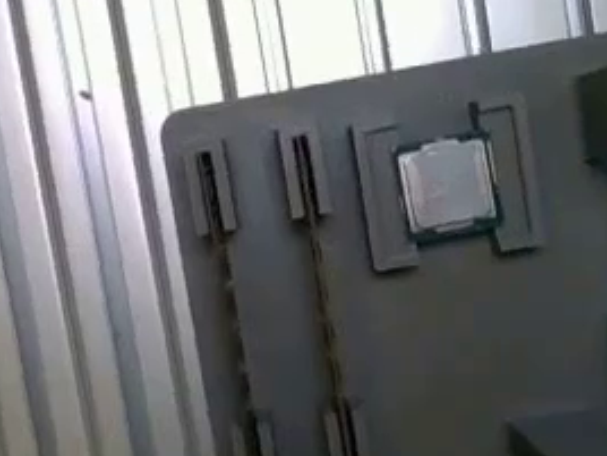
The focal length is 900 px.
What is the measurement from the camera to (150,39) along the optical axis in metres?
0.357

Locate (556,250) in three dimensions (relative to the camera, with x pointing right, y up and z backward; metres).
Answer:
(0.096, -0.009, -0.363)

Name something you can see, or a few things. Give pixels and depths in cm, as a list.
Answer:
- ram (234, 323): 35.6 cm
- grey tray (435, 380): 36.2 cm

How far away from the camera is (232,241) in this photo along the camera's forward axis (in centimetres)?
35.3

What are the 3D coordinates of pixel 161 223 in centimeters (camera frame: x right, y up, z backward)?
(-5.8, 0.2, -36.0)

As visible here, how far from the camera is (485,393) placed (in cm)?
36.3

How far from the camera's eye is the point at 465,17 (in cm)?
36.4

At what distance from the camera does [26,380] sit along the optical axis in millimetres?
359

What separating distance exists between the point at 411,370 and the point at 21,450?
16.3cm

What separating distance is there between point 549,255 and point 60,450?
0.693 feet

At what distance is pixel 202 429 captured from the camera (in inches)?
14.33

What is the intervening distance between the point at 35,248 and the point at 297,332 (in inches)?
4.41

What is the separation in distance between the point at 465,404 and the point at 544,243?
7.0 centimetres

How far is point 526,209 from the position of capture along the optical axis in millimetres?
353

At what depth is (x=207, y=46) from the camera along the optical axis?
0.358 m
